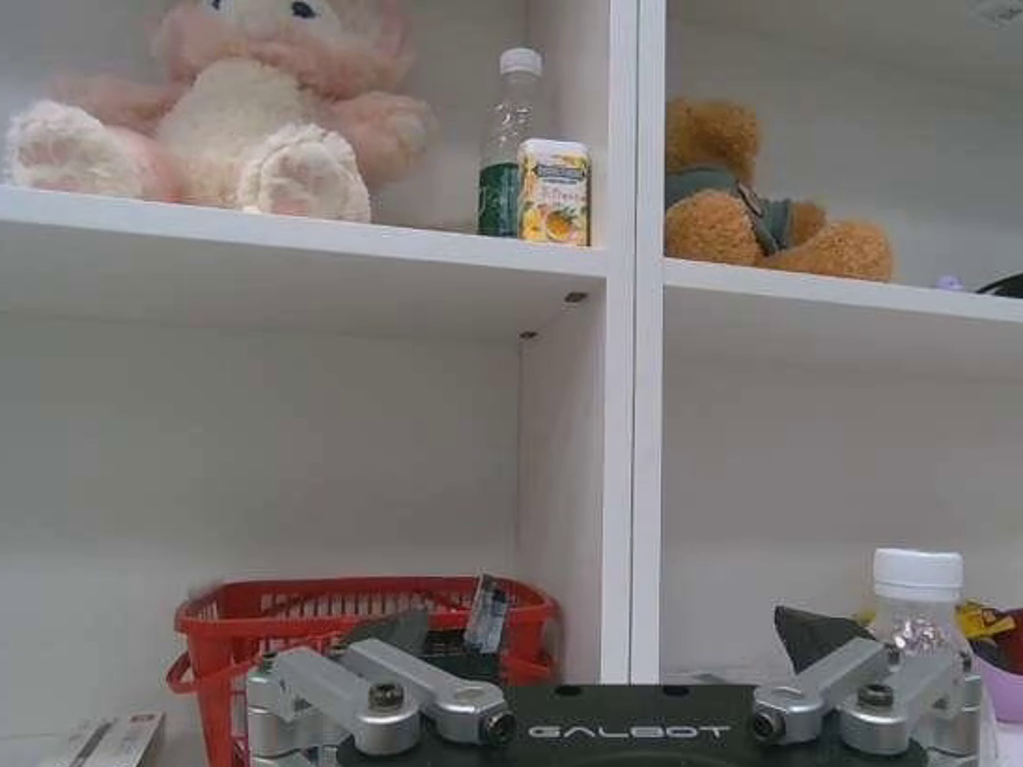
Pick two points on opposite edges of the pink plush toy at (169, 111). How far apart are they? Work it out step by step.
Real size: about 23.9 cm
Opposite edges: (28, 111), (428, 111)
Apparent size = 428 - 28 = 400 px
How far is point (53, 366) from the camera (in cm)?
56.7
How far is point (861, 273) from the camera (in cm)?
54.4
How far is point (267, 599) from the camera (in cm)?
59.3
